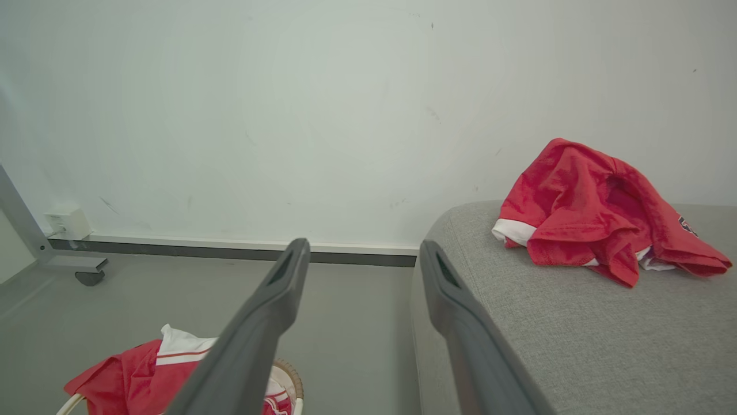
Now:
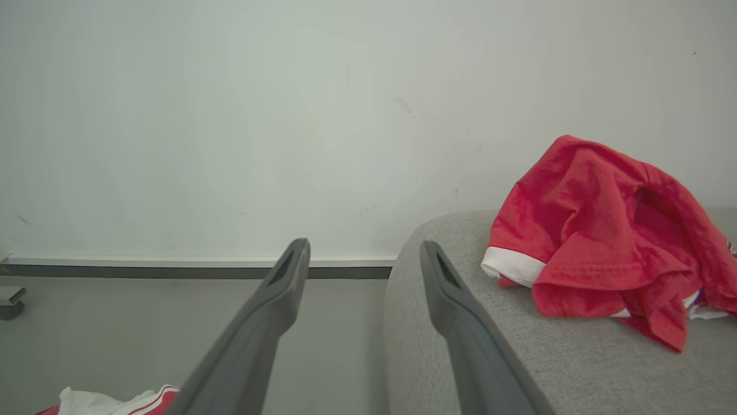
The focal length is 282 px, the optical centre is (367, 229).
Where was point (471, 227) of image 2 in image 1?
[487, 211]
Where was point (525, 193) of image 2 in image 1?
[528, 182]
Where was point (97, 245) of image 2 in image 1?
[164, 226]
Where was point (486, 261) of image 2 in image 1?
[495, 228]
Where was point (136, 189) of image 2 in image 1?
[205, 179]
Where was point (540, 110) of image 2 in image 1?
[552, 120]
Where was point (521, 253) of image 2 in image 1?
[521, 222]
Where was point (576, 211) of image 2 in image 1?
[562, 192]
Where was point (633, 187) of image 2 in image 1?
[604, 174]
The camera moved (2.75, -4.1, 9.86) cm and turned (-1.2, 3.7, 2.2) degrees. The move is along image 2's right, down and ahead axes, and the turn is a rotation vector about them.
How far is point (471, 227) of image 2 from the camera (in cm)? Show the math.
Match in image 1: (487, 211)
Lens distortion: small
With the camera's turn undone = (487, 211) rotated by (1.2, -3.7, -2.2) degrees = (465, 201)
Disparity in y = 201 − 227 = -26 px
Pixels from centre = 201 − 229 = -28 px
Depth = (focal length × move down − pixels from centre × move ahead) / disparity = (282 × (-4.1) − (-28) × 9.86) / (-26) = (-1156.2 − (-276.08)) / (-26) = -880.12 / (-26) = 33.9 cm
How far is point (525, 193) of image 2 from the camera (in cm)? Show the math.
Match in image 1: (528, 182)
Lens distortion: small
With the camera's turn undone = (528, 182) rotated by (1.2, -3.7, -2.2) degrees = (503, 172)
Disparity in x = 503 − 525 = -22 px
Pixels from centre = 503 − 367 = 136 px
Depth = (focal length × move right − pixels from centre × move ahead) / disparity = (282 × 2.75 − 136 × 9.86) / (-22) = (775.5 − 1340.96) / (-22) = -565.46 / (-22) = 25.7 cm
